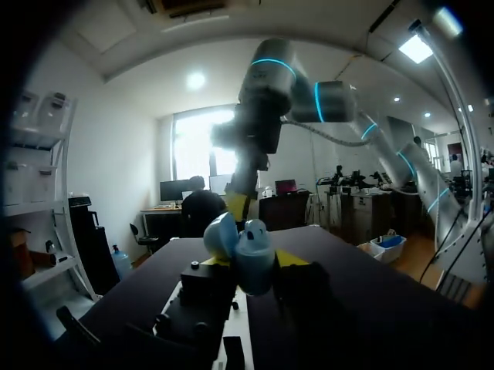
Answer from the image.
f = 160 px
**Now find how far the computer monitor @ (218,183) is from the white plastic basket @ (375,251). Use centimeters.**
221 cm

